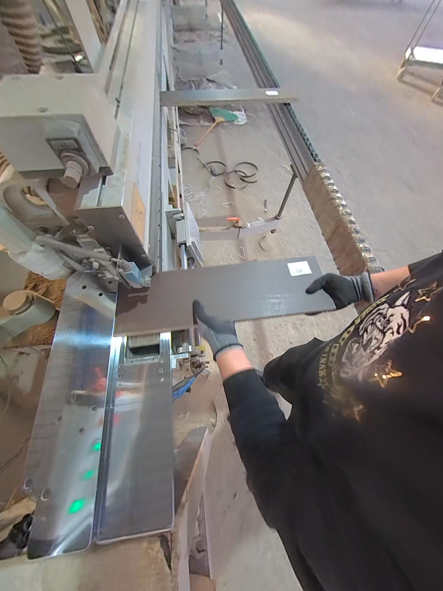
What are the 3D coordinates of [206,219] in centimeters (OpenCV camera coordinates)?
(-15.3, -76.1, 196.9)

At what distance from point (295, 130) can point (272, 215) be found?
0.922 meters

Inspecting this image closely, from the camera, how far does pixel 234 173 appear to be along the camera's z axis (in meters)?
2.300

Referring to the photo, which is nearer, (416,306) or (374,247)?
(416,306)

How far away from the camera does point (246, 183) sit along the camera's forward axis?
2.221 metres

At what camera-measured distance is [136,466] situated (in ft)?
2.629

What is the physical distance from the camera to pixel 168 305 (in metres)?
0.511

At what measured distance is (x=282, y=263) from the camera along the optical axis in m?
0.562

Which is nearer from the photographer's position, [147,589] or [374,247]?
[147,589]

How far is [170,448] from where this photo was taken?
87.5 cm

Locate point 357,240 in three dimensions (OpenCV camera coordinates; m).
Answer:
(0.453, -0.184, 0.656)

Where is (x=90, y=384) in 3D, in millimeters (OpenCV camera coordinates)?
(-451, 307, 678)

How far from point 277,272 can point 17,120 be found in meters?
0.549

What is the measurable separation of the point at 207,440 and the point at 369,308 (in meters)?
1.249

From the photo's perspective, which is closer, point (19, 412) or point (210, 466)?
point (210, 466)

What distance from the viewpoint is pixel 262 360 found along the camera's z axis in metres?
1.376

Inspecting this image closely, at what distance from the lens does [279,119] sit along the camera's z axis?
1016mm

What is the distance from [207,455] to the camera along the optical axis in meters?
1.109

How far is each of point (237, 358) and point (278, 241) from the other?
1.664m

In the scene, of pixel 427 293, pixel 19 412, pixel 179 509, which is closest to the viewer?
pixel 427 293

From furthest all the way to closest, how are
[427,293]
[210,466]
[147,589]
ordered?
[210,466] > [147,589] > [427,293]

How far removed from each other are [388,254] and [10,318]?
2.500m
